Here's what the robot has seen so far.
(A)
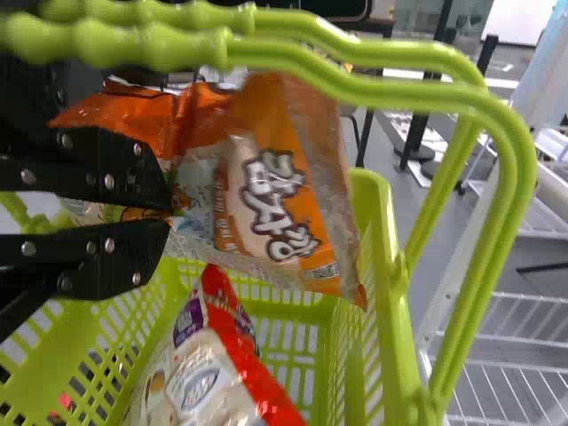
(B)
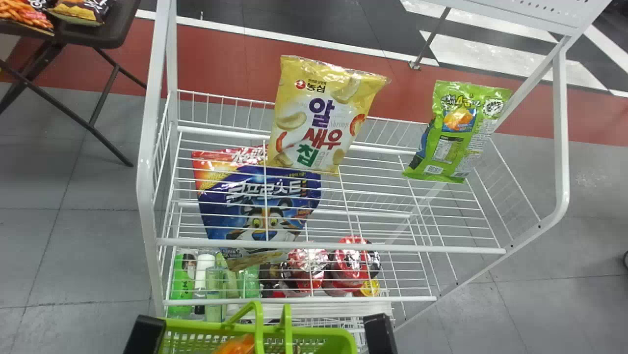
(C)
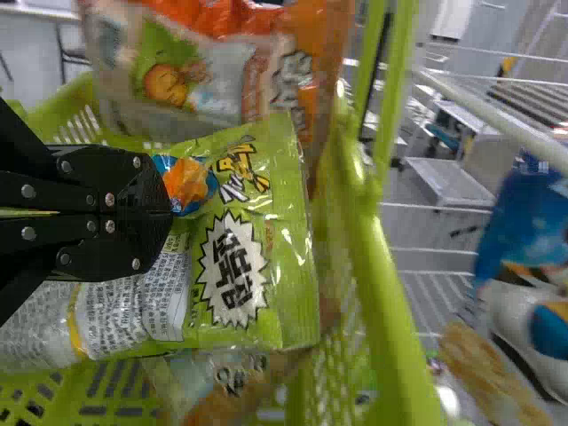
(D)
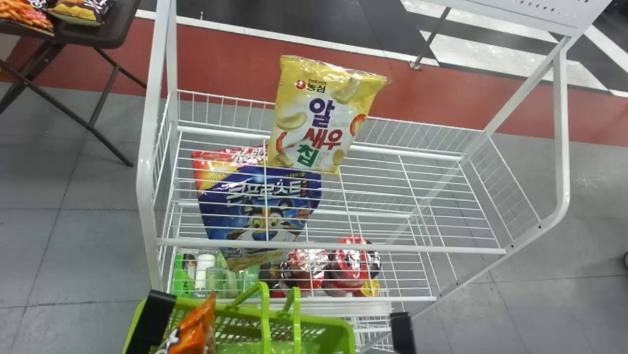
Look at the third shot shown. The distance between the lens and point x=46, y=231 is 0.10 m.
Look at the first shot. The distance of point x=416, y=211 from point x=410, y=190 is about 0.24 m.
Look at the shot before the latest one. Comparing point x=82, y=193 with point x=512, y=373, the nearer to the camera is point x=82, y=193.
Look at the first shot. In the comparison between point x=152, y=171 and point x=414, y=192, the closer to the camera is point x=152, y=171.
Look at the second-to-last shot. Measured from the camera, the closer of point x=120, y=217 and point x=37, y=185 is point x=37, y=185.
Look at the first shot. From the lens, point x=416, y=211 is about 2.03 m away.
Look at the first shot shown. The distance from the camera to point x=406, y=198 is 2.15 m.
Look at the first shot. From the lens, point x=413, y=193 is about 2.19 m away.
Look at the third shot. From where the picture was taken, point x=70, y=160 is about 0.11 m away.
